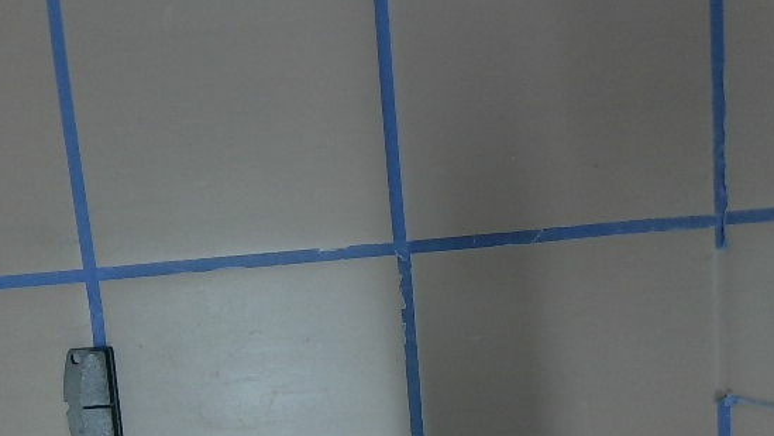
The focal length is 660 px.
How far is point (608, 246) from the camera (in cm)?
49.9
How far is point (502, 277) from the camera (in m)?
0.503
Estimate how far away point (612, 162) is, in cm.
49.0
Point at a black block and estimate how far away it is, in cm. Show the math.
Location: (95, 404)
Endpoints: (67, 407), (119, 401)
Size in the image = sqrt((119 - 67)^2 + (407 - 401)^2) = 52 px
Real size: about 4.1 cm
Depth = focal length * real size / size in the image = 660 * 4.1 / 52 = 52.0 cm
